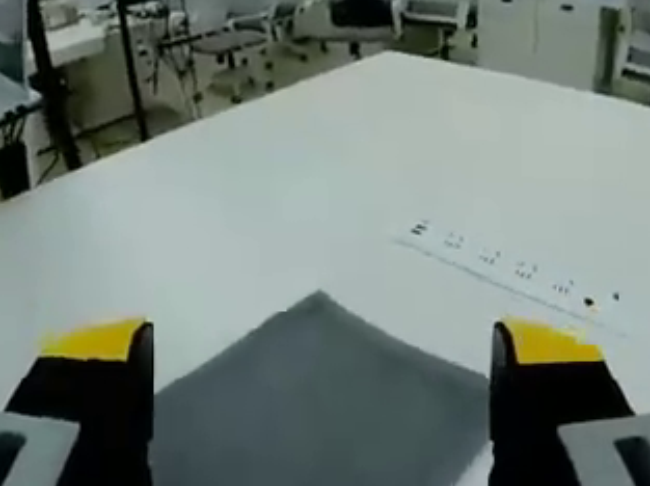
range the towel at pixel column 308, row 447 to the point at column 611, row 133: 0.656 metres.
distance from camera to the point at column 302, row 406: 0.319 metres.
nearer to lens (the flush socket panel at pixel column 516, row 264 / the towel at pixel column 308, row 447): The towel.
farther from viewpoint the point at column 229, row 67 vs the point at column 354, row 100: The point at column 229, row 67.
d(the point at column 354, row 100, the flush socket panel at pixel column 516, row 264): 0.496 metres.
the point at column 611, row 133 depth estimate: 0.608 metres.
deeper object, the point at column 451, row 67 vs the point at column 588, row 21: The point at column 588, row 21.
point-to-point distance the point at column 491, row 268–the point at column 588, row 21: 2.266 metres.
